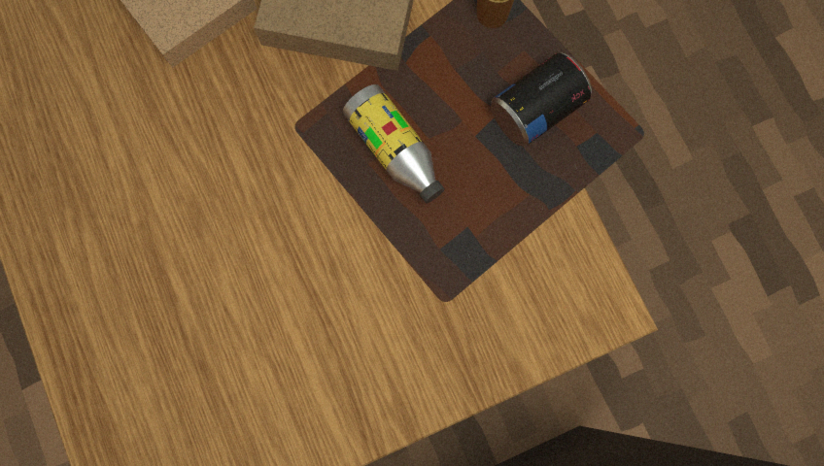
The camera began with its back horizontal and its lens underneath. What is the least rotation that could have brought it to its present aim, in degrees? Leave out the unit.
12
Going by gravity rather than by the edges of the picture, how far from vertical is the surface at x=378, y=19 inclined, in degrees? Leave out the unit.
90
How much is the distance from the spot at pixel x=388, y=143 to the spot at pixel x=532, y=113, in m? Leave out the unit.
0.181
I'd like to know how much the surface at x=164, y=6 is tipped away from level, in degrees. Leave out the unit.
0
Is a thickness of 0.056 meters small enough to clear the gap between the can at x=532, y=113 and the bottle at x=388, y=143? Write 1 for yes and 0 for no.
1
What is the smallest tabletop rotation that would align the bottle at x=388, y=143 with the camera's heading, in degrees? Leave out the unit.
36
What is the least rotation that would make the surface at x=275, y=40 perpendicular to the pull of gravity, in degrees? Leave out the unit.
90
